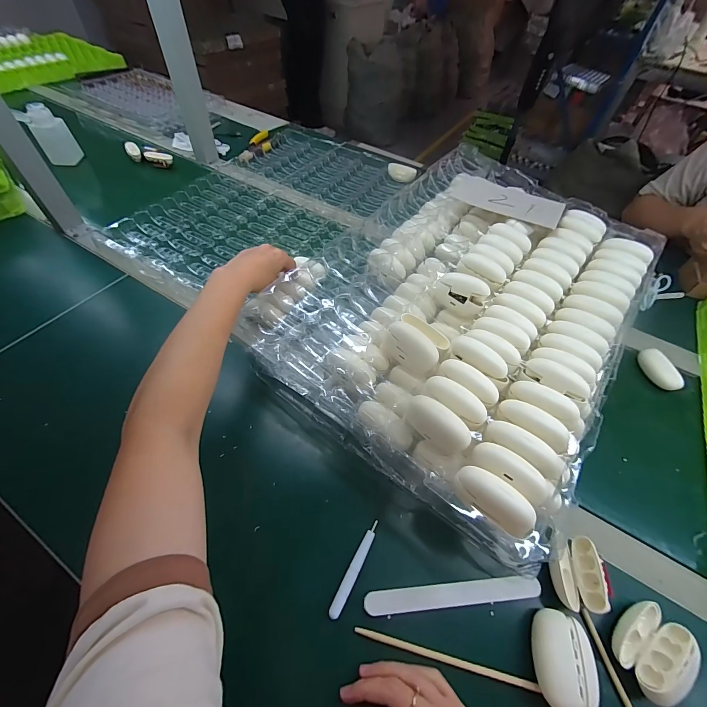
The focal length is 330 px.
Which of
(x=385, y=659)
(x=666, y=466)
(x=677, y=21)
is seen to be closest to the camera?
(x=385, y=659)

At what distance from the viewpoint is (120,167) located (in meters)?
0.78

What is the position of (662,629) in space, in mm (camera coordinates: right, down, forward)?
(289, 258, 305)

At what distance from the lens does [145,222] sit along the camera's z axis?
0.62 metres

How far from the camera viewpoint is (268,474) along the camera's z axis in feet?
1.26

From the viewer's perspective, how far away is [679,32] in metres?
1.48

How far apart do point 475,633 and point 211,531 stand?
273 mm

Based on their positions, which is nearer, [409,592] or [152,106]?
[409,592]

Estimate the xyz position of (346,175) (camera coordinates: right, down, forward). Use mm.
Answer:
(-16, -427, 783)

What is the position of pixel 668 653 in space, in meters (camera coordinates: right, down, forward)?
(0.279, 0.266, 0.289)

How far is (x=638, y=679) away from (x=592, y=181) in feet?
6.47

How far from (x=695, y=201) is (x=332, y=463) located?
2.982 ft

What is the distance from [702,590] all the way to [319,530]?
1.323 feet

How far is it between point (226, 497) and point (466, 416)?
27.0 cm

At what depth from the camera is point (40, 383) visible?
437 millimetres

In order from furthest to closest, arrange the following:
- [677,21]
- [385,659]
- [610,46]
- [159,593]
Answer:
[610,46] → [677,21] → [385,659] → [159,593]

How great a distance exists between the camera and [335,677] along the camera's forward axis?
0.28 metres

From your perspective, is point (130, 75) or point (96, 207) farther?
point (130, 75)

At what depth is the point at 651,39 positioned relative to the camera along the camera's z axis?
4.999 ft

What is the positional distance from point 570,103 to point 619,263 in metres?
1.99

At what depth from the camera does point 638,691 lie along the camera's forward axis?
28.4 cm

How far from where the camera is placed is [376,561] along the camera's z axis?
335mm

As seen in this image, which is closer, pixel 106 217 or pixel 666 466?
pixel 666 466
